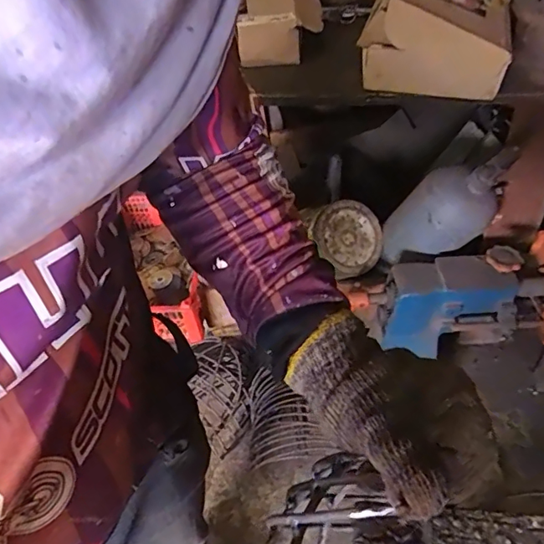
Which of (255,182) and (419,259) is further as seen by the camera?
(419,259)

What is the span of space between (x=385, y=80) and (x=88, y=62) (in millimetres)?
716

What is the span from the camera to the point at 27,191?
0.579 ft

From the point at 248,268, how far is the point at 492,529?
20.6 cm

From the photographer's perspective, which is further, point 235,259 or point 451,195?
point 451,195

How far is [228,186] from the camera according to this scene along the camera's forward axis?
348mm

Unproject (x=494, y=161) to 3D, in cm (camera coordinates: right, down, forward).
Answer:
(38.1, -18.9, 85.4)

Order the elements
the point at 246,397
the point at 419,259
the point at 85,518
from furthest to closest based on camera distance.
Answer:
the point at 246,397 → the point at 419,259 → the point at 85,518

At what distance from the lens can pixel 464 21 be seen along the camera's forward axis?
2.511ft

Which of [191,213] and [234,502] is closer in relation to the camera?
[191,213]

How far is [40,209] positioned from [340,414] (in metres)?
0.193

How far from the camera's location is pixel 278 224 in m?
0.349

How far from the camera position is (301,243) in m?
0.349

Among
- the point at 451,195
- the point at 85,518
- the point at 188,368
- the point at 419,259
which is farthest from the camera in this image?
the point at 419,259

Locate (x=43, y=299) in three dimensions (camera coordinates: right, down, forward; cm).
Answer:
(-9.7, 1.2, 21.2)

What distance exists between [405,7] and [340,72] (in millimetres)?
281

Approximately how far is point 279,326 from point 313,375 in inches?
1.48

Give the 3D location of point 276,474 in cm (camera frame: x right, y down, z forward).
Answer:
(1.1, 48.0, 117.9)

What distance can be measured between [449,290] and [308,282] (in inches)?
28.18

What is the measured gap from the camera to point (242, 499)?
1.141m

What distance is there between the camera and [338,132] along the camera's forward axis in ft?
5.321

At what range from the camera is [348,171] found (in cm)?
156.4

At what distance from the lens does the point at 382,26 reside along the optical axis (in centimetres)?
73.1
